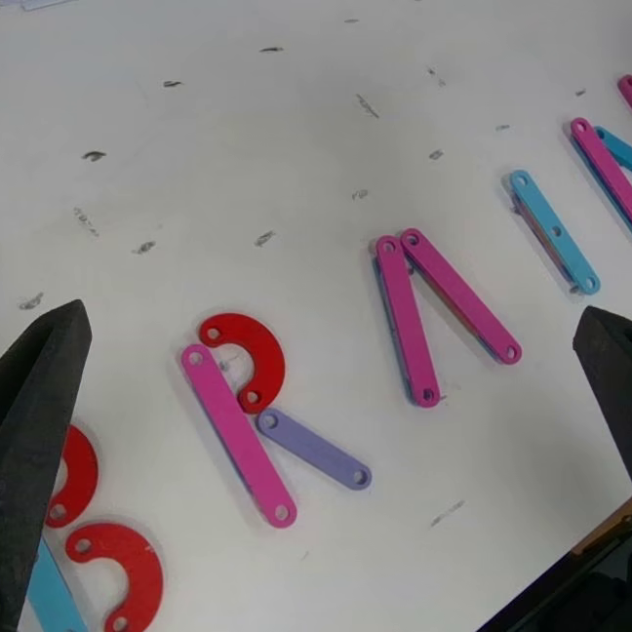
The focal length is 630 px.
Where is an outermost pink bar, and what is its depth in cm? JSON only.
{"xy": [391, 259], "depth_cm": 46.7}
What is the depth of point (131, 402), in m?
0.403
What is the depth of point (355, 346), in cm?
45.4
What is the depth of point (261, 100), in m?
0.491
